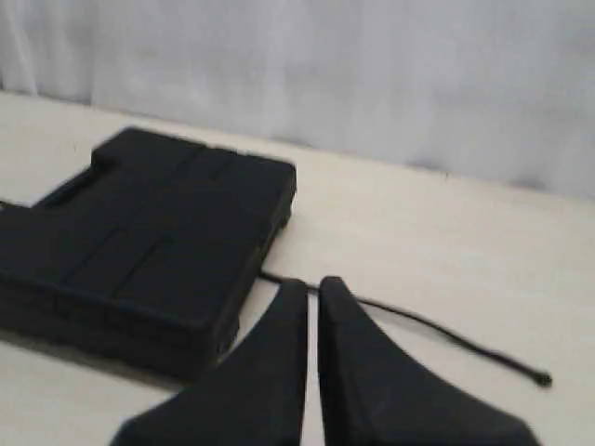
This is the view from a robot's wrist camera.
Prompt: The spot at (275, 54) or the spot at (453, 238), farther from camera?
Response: The spot at (275, 54).

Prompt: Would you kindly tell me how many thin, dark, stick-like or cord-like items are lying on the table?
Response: Just one.

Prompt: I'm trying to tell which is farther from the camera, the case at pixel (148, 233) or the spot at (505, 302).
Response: The spot at (505, 302).

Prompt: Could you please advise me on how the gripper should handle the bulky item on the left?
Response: Please approach it slowly and grip it firmly by an edge, as it looks too wide to grasp across its whole top.

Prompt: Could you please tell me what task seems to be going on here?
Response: The gripper seems to be positioned over a pale tabletop, perhaps to pick up or move something lying on it.

